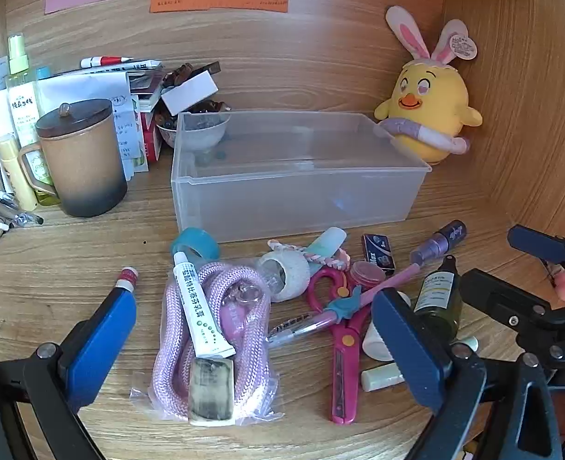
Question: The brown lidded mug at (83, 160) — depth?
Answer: 22.1 cm

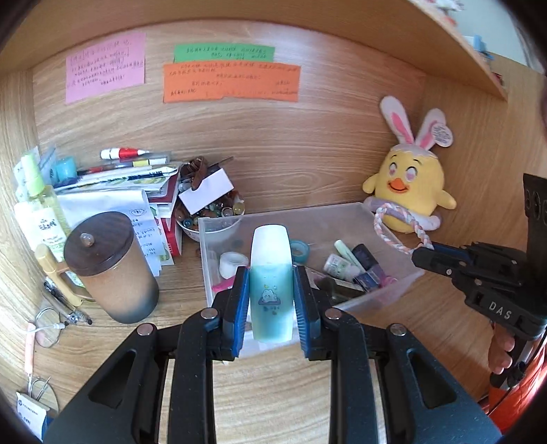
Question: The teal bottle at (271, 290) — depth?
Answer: 11.3 cm

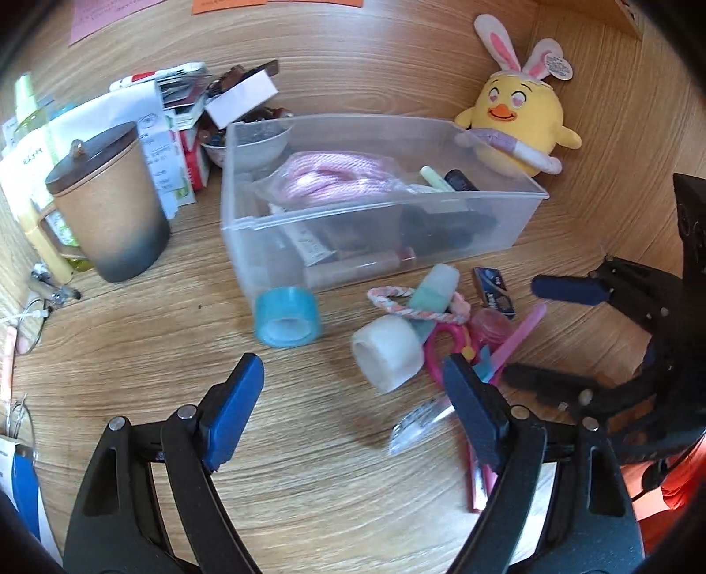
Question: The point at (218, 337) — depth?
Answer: 16.0 cm

